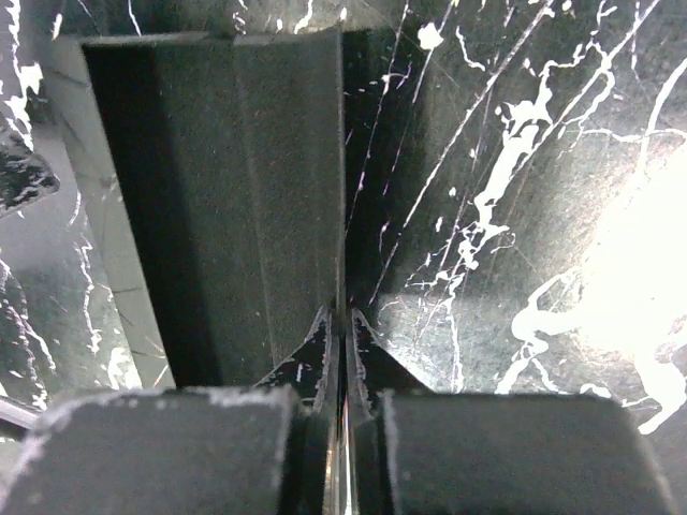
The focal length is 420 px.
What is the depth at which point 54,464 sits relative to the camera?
0.099ft

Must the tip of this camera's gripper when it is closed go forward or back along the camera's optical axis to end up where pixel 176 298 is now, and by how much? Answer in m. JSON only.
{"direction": "forward", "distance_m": 0.040}

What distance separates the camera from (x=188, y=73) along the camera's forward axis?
143 mm

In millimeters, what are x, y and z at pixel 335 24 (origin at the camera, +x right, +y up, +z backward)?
(-4, 71, -125)

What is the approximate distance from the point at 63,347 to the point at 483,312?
223 millimetres

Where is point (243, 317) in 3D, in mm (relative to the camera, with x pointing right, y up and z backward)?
(-46, -24, -186)

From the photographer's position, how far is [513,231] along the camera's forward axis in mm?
137

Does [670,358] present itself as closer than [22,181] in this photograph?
No

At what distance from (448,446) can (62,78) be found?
7.37 inches

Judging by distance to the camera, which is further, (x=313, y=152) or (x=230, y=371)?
(x=230, y=371)

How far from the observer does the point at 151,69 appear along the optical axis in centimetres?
14.5

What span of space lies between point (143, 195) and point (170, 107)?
0.039 meters

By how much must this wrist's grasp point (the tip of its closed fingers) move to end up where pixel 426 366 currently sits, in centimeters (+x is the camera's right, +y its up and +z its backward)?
(3.4, -2.3, -2.0)

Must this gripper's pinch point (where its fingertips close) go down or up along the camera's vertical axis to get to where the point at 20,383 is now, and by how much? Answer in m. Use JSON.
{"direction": "down", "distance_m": 0.056}

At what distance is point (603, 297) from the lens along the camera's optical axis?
13.8 centimetres

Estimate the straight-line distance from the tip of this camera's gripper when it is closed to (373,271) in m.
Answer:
0.021

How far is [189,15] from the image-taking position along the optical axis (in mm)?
135

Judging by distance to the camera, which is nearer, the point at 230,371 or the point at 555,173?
the point at 555,173

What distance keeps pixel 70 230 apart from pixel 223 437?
0.199 metres

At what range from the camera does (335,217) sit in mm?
152

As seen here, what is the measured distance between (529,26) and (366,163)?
6.0cm

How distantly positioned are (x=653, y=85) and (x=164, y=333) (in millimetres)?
208

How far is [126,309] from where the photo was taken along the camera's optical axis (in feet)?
0.660

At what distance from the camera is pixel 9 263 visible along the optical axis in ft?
0.697

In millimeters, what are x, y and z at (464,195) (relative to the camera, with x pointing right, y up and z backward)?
(38, 21, -136)

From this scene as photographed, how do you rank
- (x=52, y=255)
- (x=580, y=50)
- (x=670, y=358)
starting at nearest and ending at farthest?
(x=580, y=50) < (x=670, y=358) < (x=52, y=255)

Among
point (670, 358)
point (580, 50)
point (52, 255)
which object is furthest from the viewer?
point (52, 255)
